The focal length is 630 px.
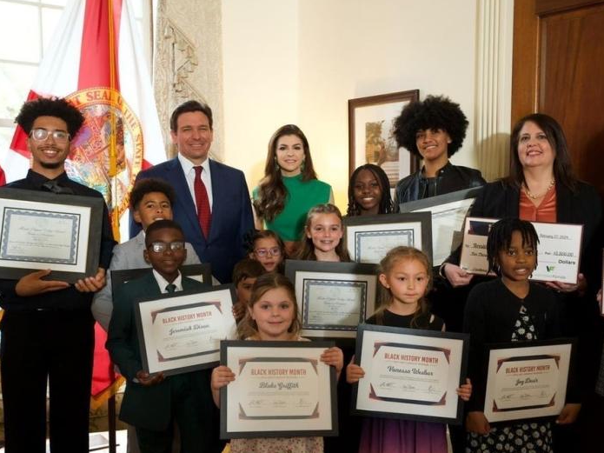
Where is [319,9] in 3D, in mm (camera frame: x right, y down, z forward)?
(145, -1799, 5300)

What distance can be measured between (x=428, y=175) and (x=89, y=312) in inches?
75.0

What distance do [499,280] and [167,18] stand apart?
338 centimetres

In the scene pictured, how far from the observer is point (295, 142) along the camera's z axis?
145 inches

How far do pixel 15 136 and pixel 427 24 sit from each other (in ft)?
8.77

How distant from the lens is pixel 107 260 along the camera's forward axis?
2.92 m

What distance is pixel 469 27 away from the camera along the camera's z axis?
157 inches

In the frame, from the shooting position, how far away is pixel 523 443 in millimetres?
2440

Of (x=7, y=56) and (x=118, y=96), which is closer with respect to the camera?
(x=118, y=96)

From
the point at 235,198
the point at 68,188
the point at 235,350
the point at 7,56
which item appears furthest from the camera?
the point at 7,56

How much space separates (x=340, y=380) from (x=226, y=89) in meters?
3.05

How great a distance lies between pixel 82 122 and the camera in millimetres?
3175

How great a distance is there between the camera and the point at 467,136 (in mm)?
4042

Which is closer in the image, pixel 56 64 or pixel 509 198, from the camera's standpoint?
pixel 509 198

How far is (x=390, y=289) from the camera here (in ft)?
8.28

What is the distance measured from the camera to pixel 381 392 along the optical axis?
232 cm

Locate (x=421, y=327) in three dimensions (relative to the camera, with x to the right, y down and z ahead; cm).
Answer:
(46, 39, 246)

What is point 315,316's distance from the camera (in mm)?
2731

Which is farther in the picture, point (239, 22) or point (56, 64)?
point (239, 22)

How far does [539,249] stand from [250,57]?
3376mm

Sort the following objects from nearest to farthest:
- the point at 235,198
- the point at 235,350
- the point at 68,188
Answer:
the point at 235,350
the point at 68,188
the point at 235,198

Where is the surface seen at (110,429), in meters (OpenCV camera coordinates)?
(-1.04, 1.10, 3.45)

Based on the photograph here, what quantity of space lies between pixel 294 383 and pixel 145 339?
625mm
